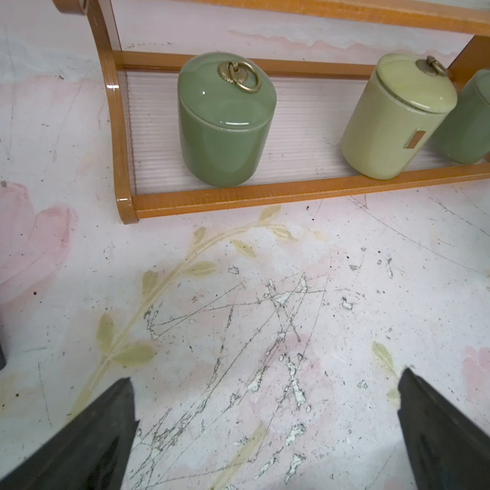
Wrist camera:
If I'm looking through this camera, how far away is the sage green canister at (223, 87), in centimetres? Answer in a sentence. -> The camera sees the sage green canister at (223, 87) at a depth of 19.1 centimetres.
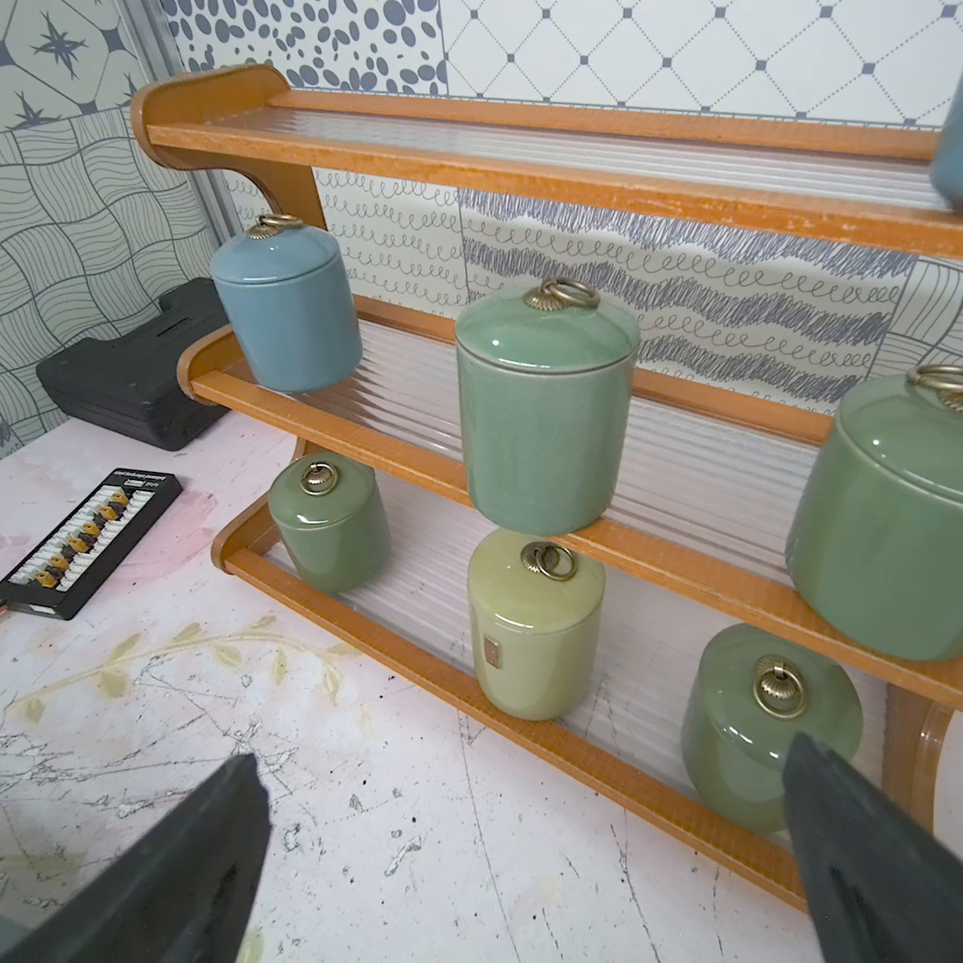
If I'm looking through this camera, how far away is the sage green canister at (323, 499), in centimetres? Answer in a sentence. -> The camera sees the sage green canister at (323, 499) at a depth of 36.5 centimetres.
